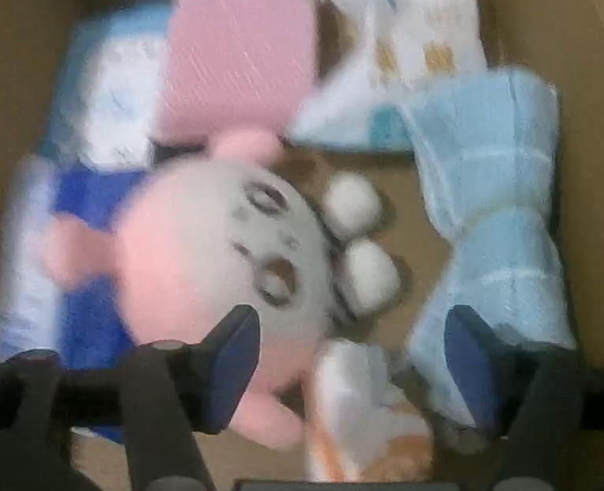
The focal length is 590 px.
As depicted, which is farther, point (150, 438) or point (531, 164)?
point (531, 164)

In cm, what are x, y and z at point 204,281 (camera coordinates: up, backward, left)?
(-1.1, -18.5, 3.1)

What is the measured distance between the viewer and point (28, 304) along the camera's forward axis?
235 millimetres

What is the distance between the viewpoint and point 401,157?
24.5 cm

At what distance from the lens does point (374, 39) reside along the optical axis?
0.24 m

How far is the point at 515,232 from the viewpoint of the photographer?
173mm

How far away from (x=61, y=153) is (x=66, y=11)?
88 millimetres

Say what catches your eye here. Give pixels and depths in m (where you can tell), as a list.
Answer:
- pink plush toy (214, 251)
- folded blue towel (499, 204): 0.181 m
- rolled white-and-orange cloth (368, 413)

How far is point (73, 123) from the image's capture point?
289mm

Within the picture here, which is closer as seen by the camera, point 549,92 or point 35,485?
point 35,485

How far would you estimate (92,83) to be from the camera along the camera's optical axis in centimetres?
29.8

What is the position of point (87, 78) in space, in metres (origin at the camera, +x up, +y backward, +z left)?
(0.089, -0.300, 0.120)

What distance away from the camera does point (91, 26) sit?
12.50 inches

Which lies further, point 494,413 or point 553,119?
point 553,119

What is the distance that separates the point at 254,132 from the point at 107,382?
6.94 inches

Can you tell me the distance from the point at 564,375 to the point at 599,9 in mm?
118

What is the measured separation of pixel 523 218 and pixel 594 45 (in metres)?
0.06

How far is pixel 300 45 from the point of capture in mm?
263
